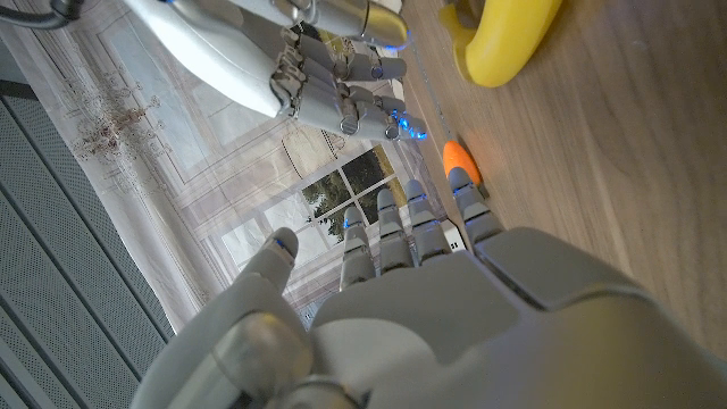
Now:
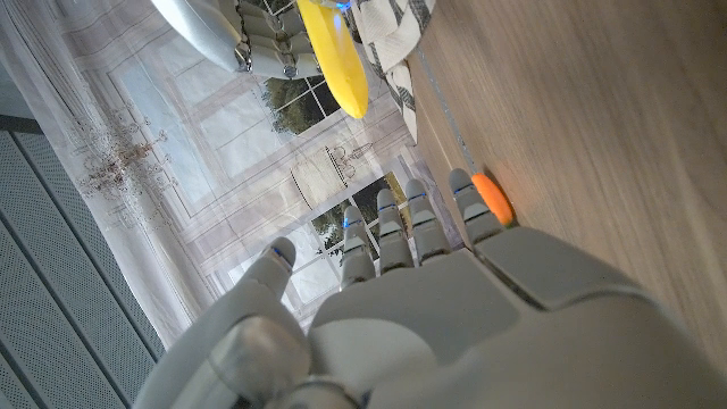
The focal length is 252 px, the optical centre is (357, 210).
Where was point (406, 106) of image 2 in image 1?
[394, 78]
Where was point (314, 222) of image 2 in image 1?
[304, 191]
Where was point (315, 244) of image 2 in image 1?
[304, 213]
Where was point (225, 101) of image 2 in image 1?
hidden
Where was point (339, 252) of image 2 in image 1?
[327, 222]
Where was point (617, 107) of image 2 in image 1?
[543, 67]
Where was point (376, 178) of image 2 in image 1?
[365, 151]
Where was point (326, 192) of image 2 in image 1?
[316, 162]
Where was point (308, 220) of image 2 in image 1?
[298, 190]
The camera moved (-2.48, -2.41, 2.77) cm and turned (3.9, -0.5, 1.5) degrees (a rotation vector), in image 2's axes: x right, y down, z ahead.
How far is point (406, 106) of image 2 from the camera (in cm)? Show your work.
Match in image 1: (394, 78)
Lens distortion: small, but non-square pixels can throw off triangulation
Estimated depth ≈ 53.7 cm
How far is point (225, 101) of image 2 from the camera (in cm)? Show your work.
Match in image 1: hidden, so can't triangulate
Estimated depth ≈ 63.8 cm
